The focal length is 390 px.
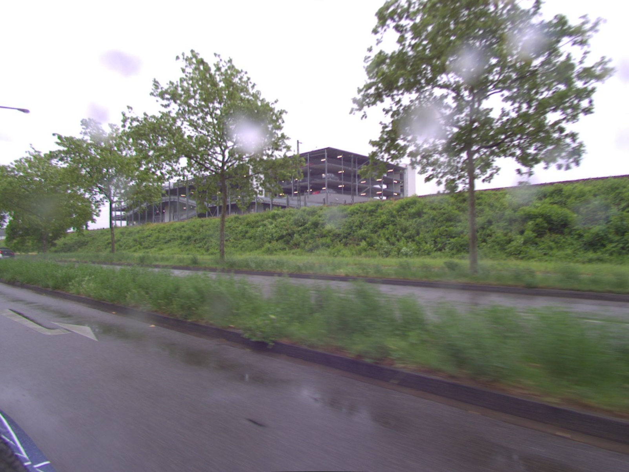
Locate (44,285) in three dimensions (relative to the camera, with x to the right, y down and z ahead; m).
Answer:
(-8.69, 1.54, 12.79)

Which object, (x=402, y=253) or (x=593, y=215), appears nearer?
(x=593, y=215)

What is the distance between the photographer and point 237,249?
1756 inches

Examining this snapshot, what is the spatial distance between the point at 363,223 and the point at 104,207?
23.9 meters

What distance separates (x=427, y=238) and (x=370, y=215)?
8.21m

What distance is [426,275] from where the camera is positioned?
15.3 metres

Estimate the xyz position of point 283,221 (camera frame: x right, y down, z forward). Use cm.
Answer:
(-366, -167, 4636)

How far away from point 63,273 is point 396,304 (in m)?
12.1

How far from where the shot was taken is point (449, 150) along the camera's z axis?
534 inches

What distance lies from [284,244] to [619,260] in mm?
28216

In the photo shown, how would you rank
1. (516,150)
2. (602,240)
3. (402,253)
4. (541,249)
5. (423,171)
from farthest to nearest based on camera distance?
(402,253) → (541,249) → (602,240) → (423,171) → (516,150)

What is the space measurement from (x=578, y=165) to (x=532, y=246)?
10.6m

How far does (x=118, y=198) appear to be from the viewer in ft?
110

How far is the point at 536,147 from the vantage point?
14186mm

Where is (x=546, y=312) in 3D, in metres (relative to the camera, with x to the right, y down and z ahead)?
(6.24, 1.99, 10.44)

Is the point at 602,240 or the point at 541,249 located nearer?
the point at 602,240

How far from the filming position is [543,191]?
28.3 m

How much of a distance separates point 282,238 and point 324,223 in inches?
197

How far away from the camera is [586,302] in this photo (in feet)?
30.7

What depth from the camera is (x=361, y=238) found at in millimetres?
33334

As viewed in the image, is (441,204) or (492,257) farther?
(441,204)

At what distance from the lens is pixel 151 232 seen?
69190 millimetres

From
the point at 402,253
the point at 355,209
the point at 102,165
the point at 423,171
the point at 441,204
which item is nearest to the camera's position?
the point at 423,171
